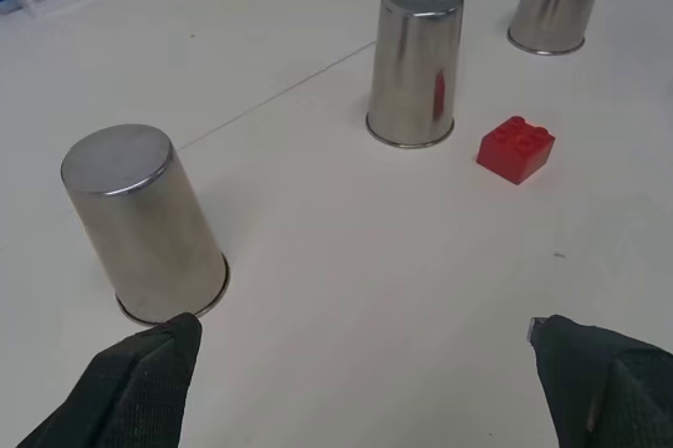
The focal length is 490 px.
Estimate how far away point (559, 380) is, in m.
0.088
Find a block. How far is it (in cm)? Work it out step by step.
Position in the image: (515, 151)
Edges: (488, 133), (543, 163)
Span in pixels = √((543 − 488)² + (163 − 133)²) = 63 px
Physical span ≈ 3.8 cm
Depth = focal length × physical span / span in pixels = 490 × 3.8 / 63 = 29.6 cm
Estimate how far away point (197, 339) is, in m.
0.102
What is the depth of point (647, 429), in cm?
6.4
